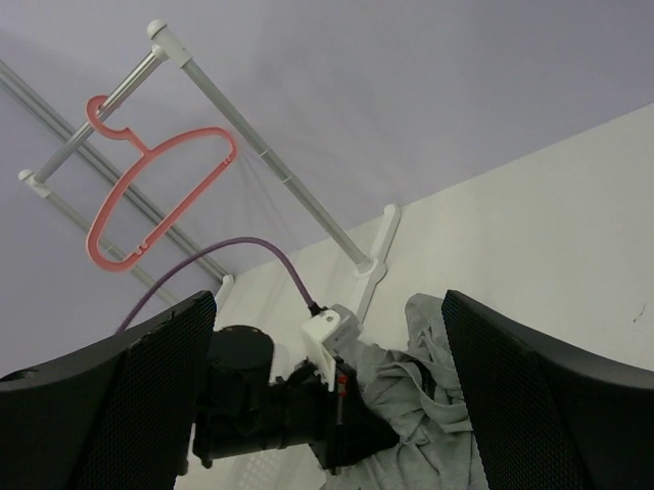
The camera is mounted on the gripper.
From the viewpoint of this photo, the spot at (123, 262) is 61.2 cm away.
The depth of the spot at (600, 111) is 65.9 cm.
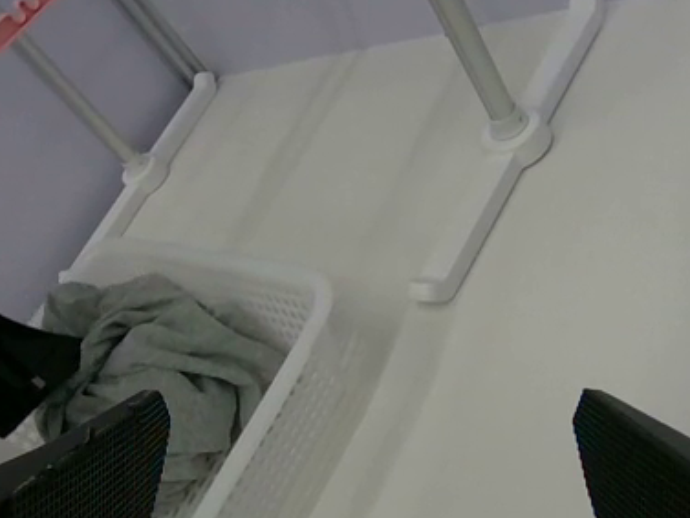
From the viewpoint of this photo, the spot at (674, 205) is 52.9 cm away.
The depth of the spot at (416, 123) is 76.1 cm.
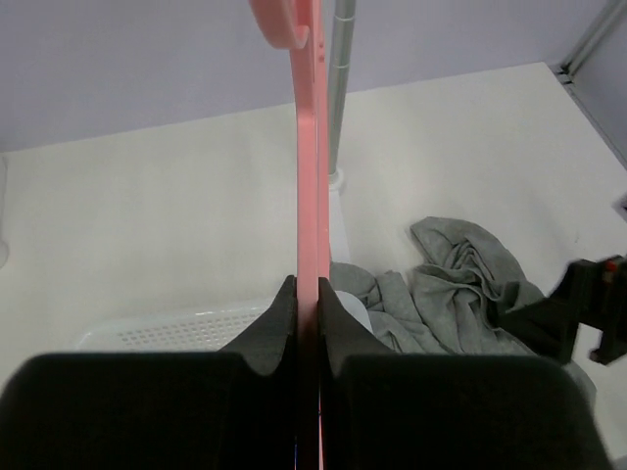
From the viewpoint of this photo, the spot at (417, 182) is 66.7 cm away.
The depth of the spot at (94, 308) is 54.8 cm.
